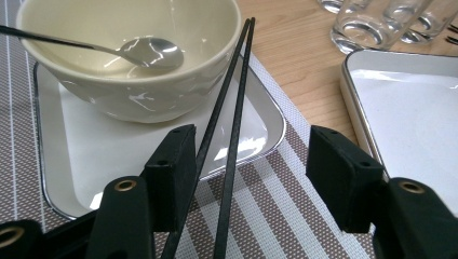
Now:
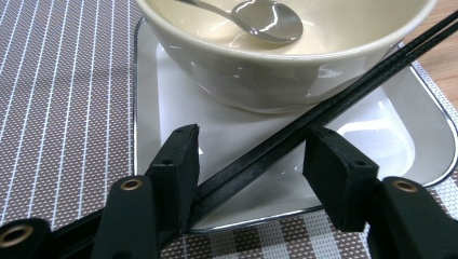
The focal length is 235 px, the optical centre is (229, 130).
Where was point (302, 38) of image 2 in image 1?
[184, 62]
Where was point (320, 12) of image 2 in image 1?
[193, 45]
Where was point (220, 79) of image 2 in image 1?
[105, 101]
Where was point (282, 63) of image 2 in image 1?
[139, 85]
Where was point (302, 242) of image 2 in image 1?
[194, 214]
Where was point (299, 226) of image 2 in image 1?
[191, 203]
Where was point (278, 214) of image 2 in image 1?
hidden
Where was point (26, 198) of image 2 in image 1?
out of view
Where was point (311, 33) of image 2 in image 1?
[190, 61]
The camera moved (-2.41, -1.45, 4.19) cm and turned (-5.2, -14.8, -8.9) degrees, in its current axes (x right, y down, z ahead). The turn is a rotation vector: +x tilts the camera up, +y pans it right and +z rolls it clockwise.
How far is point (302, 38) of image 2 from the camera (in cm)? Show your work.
Match in image 1: (184, 62)
Lens distortion: small
With the camera's turn undone = (184, 62) rotated by (5.2, 14.8, 8.9) degrees = (258, 37)
Parallax in x = 258 − 302 = -44 px
Pixels from centre = 258 − 229 = 29 px
Depth = (focal length × move right − pixels from centre × move ahead) / parallax = (235 × (-2.41) − 29 × 4.19) / (-44) = (-566.35 − 121.51) / (-44) = -687.86 / (-44) = 15.6 cm
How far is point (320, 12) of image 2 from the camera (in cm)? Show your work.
Match in image 1: (193, 45)
Lens distortion: small
With the camera's turn undone = (193, 45) rotated by (5.2, 14.8, 8.9) degrees = (270, 20)
Parallax in x = 270 − 320 = -50 px
Pixels from centre = 270 − 229 = 41 px
Depth = (focal length × move right − pixels from centre × move ahead) / parallax = (235 × (-2.41) − 41 × 4.19) / (-50) = (-566.35 − 171.79) / (-50) = -738.14 / (-50) = 14.8 cm
